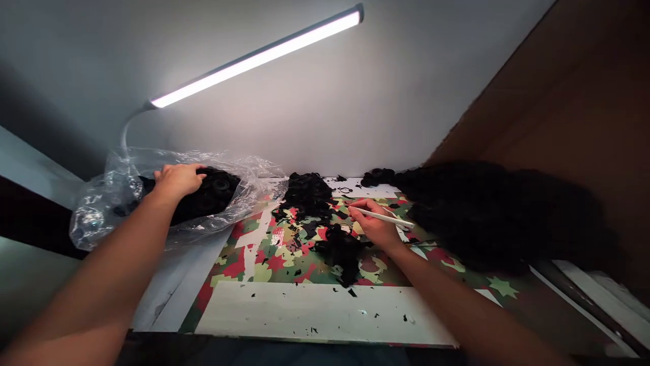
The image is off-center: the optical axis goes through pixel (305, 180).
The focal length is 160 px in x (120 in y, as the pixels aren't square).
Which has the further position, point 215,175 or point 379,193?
point 379,193

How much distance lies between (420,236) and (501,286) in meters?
0.142

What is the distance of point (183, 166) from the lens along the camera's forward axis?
334 millimetres

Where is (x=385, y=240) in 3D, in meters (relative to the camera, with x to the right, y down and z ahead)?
(0.142, 0.143, 0.282)

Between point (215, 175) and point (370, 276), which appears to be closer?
point (370, 276)

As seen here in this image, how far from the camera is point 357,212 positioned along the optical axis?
32.1 cm

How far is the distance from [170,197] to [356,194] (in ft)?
1.517

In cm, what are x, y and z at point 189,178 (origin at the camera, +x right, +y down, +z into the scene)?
(-23.0, -0.4, 31.5)

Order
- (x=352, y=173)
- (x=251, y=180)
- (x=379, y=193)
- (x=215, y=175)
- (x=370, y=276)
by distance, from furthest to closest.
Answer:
(x=352, y=173), (x=379, y=193), (x=251, y=180), (x=215, y=175), (x=370, y=276)

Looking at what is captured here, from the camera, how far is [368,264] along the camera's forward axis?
31.7 centimetres

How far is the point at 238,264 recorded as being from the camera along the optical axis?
1.051 ft

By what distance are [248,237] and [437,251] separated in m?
0.420

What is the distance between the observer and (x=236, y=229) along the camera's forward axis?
397 mm

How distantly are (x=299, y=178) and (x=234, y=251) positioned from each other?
0.309m

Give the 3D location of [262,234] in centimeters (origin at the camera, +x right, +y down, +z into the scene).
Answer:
(-10.5, 17.6, 38.1)

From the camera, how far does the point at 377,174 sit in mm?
557

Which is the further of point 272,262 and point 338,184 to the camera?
point 338,184

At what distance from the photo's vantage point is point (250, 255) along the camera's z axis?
33.5 cm

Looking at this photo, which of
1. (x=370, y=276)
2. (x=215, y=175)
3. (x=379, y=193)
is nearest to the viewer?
(x=370, y=276)

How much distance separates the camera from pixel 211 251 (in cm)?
34.4

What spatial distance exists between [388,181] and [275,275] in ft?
1.597

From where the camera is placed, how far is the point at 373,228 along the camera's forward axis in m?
0.292

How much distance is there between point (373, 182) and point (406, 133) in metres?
0.291
